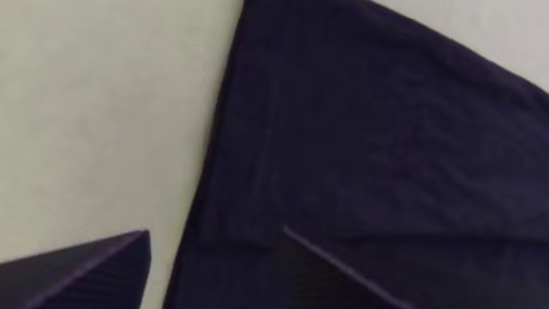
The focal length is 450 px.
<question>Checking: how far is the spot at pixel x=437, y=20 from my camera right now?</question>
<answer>Roughly 29.6 cm</answer>
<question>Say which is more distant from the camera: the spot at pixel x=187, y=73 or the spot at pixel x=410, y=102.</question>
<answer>The spot at pixel x=410, y=102</answer>
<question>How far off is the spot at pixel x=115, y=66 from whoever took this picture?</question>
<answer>Roughly 21.5 cm</answer>
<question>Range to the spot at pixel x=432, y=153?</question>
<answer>Roughly 28.7 cm</answer>
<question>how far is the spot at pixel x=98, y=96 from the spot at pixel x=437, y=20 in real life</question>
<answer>Roughly 23.3 cm</answer>
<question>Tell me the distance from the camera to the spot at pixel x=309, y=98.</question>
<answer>Roughly 25.4 cm</answer>
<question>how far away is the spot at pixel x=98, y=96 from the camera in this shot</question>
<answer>Roughly 21.2 cm</answer>
